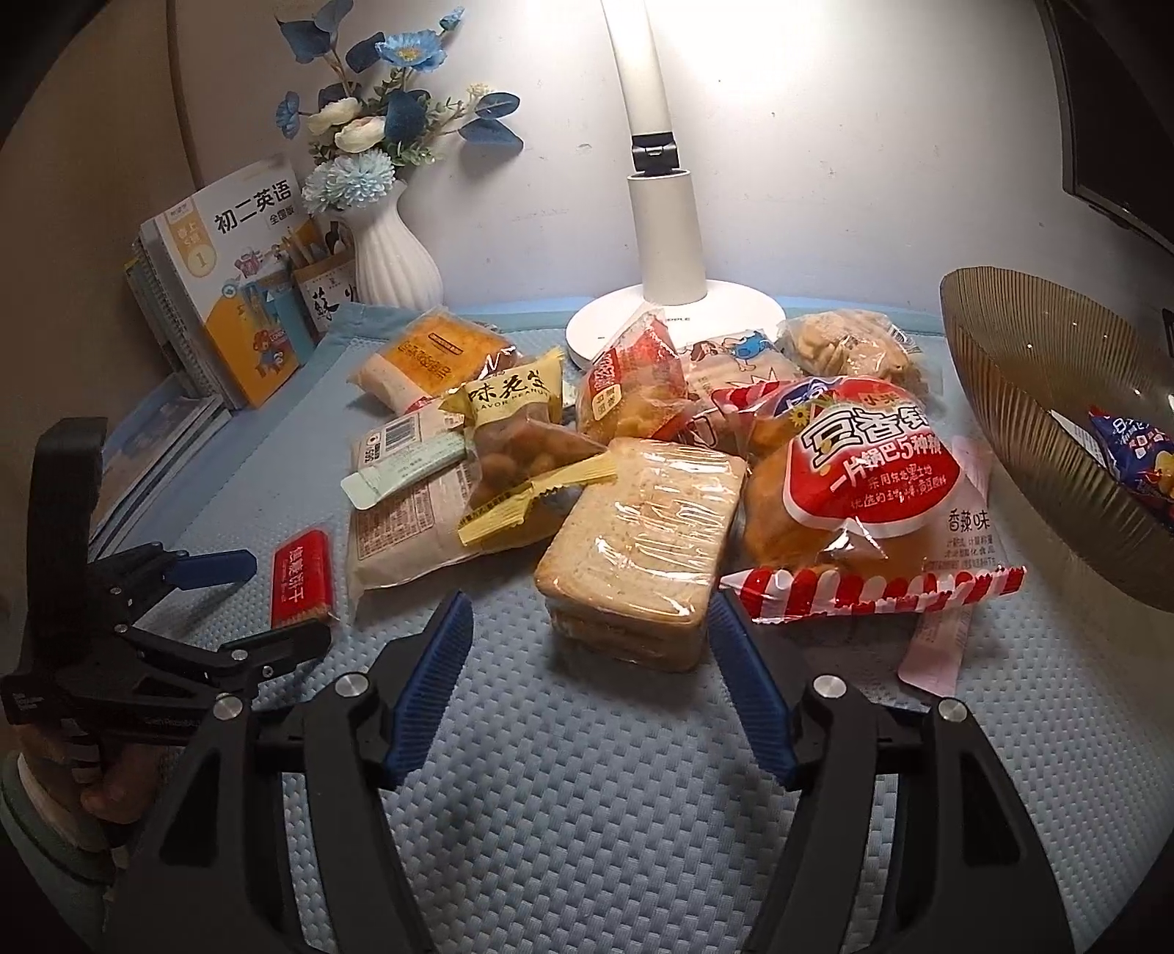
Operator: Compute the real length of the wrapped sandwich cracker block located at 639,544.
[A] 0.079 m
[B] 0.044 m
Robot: A
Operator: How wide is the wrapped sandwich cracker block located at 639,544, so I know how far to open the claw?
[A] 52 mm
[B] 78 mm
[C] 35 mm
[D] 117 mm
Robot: A
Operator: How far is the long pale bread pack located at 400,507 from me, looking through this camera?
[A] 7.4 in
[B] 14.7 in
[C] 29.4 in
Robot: A
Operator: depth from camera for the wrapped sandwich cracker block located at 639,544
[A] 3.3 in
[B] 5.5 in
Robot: B
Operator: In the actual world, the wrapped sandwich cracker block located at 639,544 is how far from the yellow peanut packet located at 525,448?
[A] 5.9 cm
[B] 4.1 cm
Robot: A
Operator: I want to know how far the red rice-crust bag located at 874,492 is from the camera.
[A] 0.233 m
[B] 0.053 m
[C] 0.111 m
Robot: C
